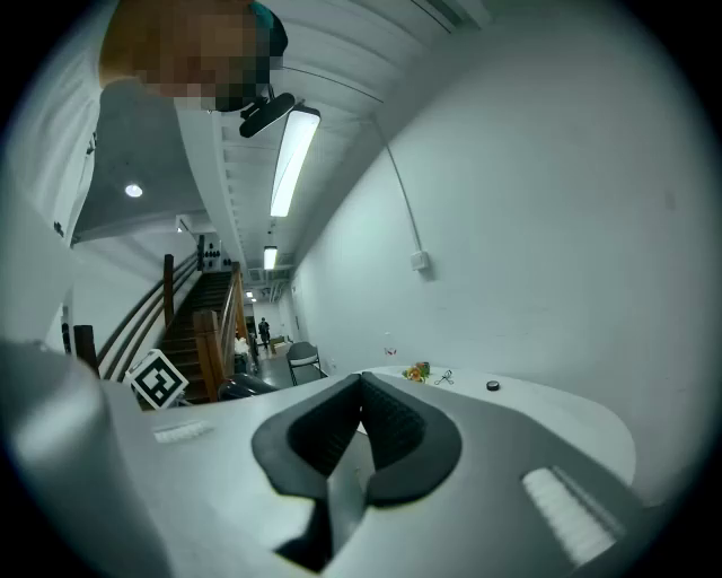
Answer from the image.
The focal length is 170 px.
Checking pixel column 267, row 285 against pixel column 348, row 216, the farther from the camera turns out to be pixel column 267, row 285.
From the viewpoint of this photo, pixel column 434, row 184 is 0.75 m away.
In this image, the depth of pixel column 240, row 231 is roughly 2.36 m.
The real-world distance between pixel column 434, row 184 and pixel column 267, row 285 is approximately 4.49 m.
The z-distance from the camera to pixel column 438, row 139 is 0.67 m.
